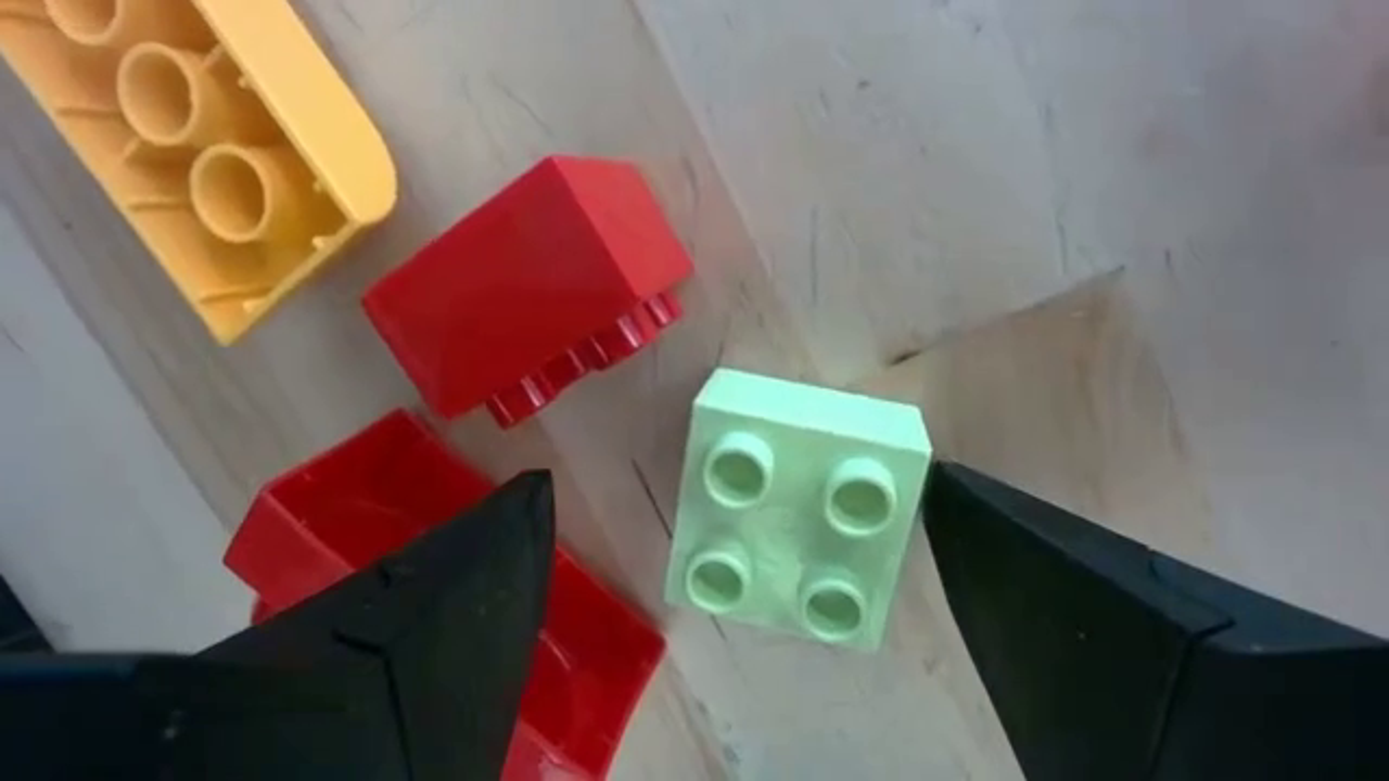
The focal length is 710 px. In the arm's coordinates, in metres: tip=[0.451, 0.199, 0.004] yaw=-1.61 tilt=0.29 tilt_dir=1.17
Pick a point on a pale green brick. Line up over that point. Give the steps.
Pale green brick: pixel (793, 534)
Where the gripper would land: (760, 509)
Offset right in the picture ≈ 0.007 m
Offset up in the picture ≈ 0.002 m
Picture right, in the arm's axes = (cos(yaw), sin(yaw)) = (cos(-1.61), sin(-1.61)) = (-0.039, -0.999)
Picture up, in the arm's axes = (-sin(yaw), cos(yaw)) = (0.999, -0.039)
Move = offset right × picture right + offset up × picture up = 0.007 × (-0.039, -0.999) + 0.002 × (0.999, -0.039) = (0.002, -0.007) m
Goal = tip + move = (0.451, 0.199) + (0.002, -0.007) = (0.453, 0.192) m
Length of the move = √(0.002² + (-0.007)²) = 0.007 m
Already lined up (within 0.02 m)? 0.007 < 0.02, so yes
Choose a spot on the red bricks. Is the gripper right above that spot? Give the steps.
Red bricks: pixel (532, 287)
Where the gripper would land: (760, 509)
Offset right in the picture ≈ -0.023 m
Offset up in the picture ≈ 0.036 m
Picture right, in the arm's axes = (cos(yaw), sin(yaw)) = (cos(-1.61), sin(-1.61)) = (-0.039, -0.999)
Picture up, in the arm's axes = (-sin(yaw), cos(yaw)) = (0.999, -0.039)
Move = offset right × picture right + offset up × picture up = -0.023 × (-0.039, -0.999) + 0.036 × (0.999, -0.039) = (0.037, 0.022) m
Goal = tip + move = (0.451, 0.199) + (0.037, 0.022) = (0.488, 0.221) m
Length of the move = √(0.037² + 0.022²) = 0.043 m
Lined up (within 0.02 m)? 0.043 ≥ 0.02, so no
